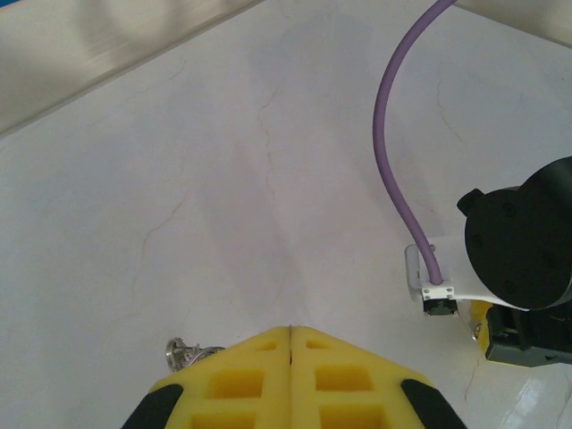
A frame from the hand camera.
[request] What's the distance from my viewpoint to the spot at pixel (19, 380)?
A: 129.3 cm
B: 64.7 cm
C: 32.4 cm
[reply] C
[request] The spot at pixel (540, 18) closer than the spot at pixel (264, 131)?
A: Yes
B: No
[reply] B
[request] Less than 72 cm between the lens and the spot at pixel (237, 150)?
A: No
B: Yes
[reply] B
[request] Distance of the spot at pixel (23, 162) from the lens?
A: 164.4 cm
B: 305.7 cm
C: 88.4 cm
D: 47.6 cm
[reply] D
